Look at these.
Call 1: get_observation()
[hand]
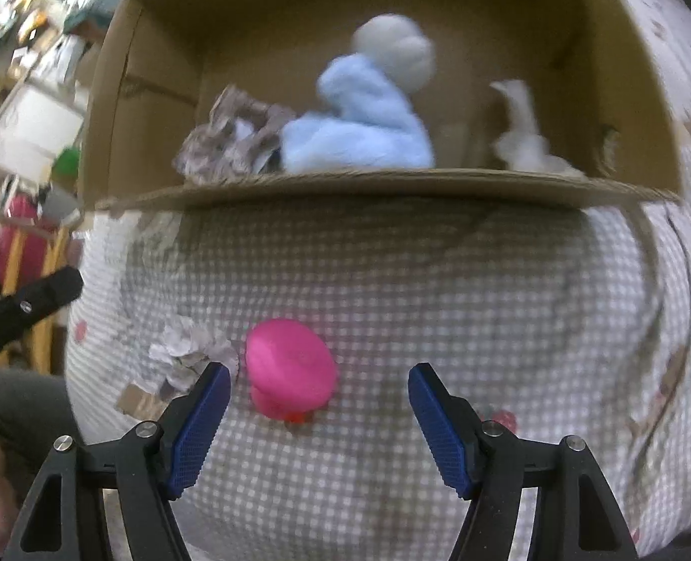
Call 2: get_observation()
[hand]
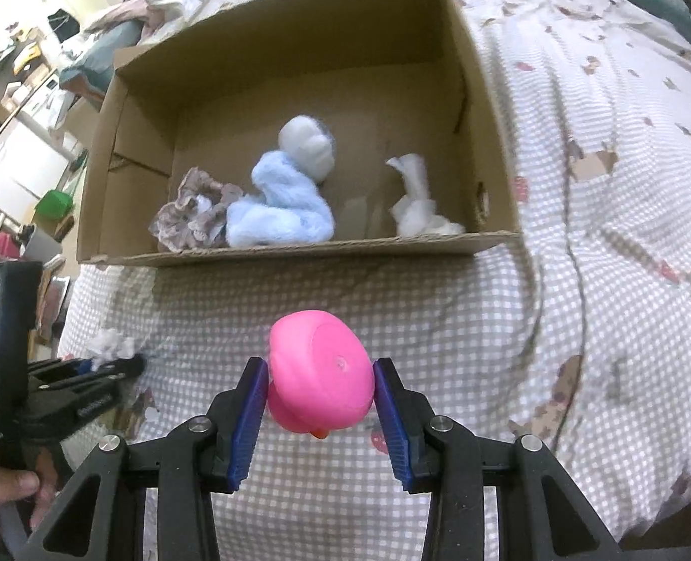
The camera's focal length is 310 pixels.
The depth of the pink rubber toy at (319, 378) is 4 inches.
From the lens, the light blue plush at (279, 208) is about 7 inches away.
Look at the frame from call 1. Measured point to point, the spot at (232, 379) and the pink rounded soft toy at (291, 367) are 2 inches apart.
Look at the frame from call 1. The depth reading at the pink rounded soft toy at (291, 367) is 5 inches.
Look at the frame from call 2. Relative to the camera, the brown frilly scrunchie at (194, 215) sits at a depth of 9 inches.
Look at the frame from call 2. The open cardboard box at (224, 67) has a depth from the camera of 8 inches.
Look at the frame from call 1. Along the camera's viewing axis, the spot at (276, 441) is 6 inches out.
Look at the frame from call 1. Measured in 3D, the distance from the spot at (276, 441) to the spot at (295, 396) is 2 inches.
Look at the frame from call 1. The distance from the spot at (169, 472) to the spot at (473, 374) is 5 inches.
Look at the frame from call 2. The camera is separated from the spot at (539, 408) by 5 inches.
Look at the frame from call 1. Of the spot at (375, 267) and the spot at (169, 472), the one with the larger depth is the spot at (375, 267).
